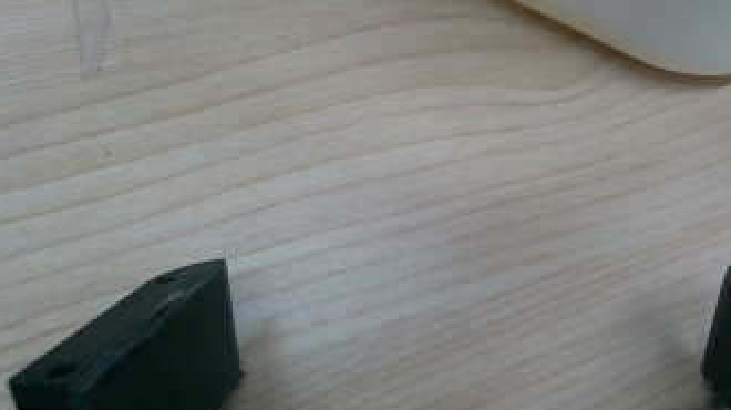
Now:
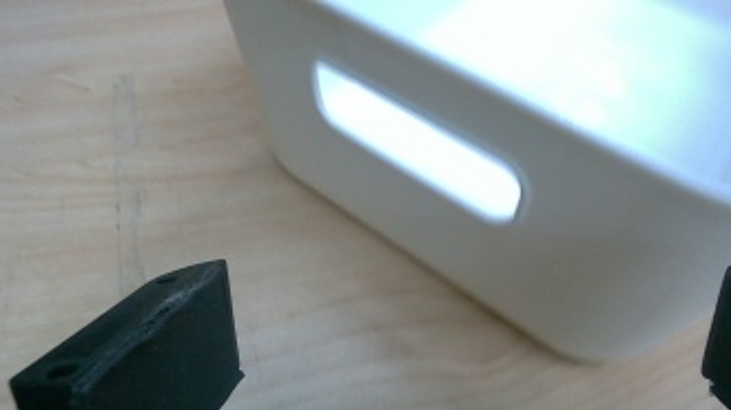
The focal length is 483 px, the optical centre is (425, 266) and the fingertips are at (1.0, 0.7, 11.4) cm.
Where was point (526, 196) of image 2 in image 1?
out of view
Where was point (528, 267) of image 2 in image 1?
out of view
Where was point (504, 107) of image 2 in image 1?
out of view
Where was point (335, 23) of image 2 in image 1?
out of view
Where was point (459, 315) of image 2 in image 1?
[519, 40]
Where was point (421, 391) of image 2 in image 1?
[472, 119]
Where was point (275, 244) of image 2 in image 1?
out of view
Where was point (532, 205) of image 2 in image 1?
out of view
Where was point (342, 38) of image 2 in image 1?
out of view
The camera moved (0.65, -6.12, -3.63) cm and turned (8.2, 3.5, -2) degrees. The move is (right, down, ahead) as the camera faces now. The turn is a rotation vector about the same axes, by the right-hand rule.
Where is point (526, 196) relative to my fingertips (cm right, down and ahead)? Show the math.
In image 1: out of view, so can't triangulate
Estimated depth ~ 12.0 cm
Right of the camera = (x - centre x) * depth / focal length = (526 - 425) * 12.0 / 483 = 2.5 cm
Down from the camera = (y - centre y) * depth / focal length = (196 - 266) * 12.0 / 483 = -1.7 cm
From the fingertips = (right, down, depth) - fingertips = (2.5, -1.7, 12.0) - (1.0, 0.7, 11.4) = (1.5, -2.4, 0.6) cm
Between the fingers? no
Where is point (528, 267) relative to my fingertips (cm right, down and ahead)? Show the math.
In image 1: out of view, so can't triangulate
Estimated depth ~ 14.1 cm
Right of the camera = (x - centre x) * depth / focal length = (528 - 425) * 14.1 / 483 = 3.0 cm
Down from the camera = (y - centre y) * depth / focal length = (267 - 266) * 14.1 / 483 = 0.0 cm
From the fingertips = (right, down, depth) - fingertips = (3.0, 0.0, 14.1) - (1.0, 0.7, 11.4) = (2.0, -0.7, 2.7) cm
Between the fingers? no
